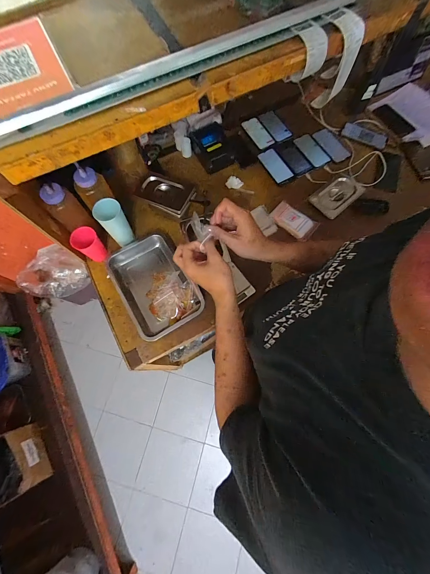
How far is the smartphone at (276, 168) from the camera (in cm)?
92.8
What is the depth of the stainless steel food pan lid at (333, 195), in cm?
87.7
